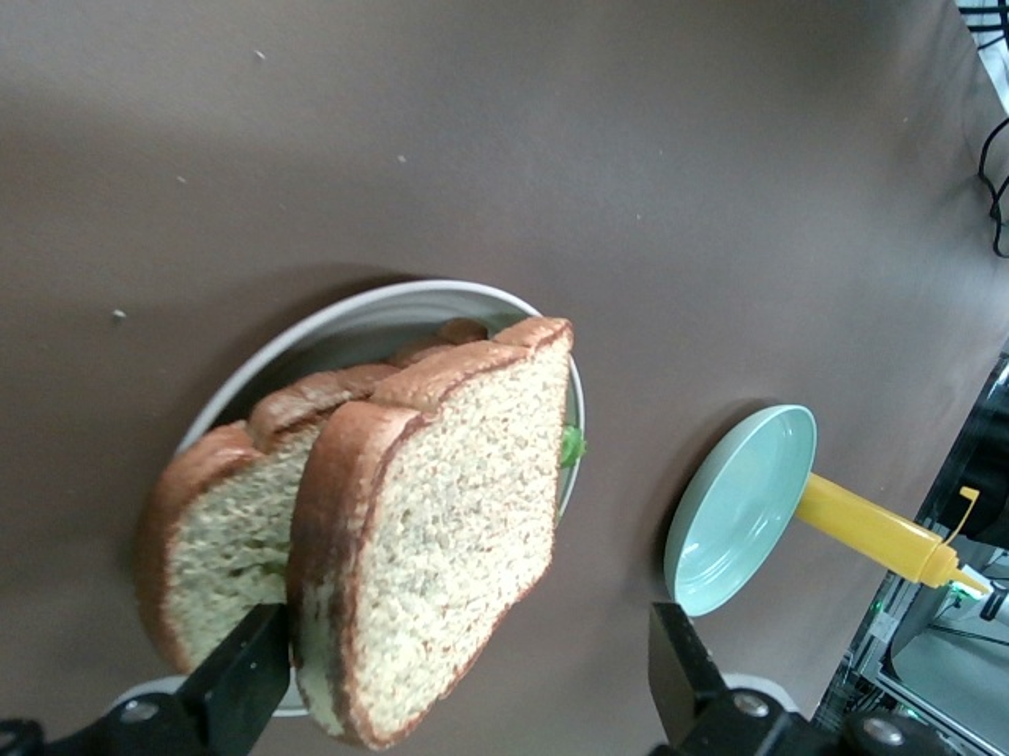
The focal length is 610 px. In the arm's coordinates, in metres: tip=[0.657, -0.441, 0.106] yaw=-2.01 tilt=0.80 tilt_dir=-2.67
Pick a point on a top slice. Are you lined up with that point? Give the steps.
Top slice: pixel (451, 520)
Spot straight below the gripper: (440, 581)
Offset right in the image ≈ 0.010 m
Offset up in the image ≈ 0.014 m
Image right, in the arm's axes = (cos(yaw), sin(yaw)) = (cos(-2.01), sin(-2.01)) = (-0.425, -0.905)
Image up, in the arm's axes = (-sin(yaw), cos(yaw)) = (0.905, -0.425)
Move = offset right × image right + offset up × image up = 0.010 × (-0.425, -0.905) + 0.014 × (0.905, -0.425) = (0.008, -0.015) m
Goal = tip + move = (0.657, -0.441) + (0.008, -0.015) = (0.665, -0.456) m
Distance to move = √(0.008² + (-0.015)²) = 0.017 m
Lined up (within 0.02 m)? 0.017 < 0.02, so yes
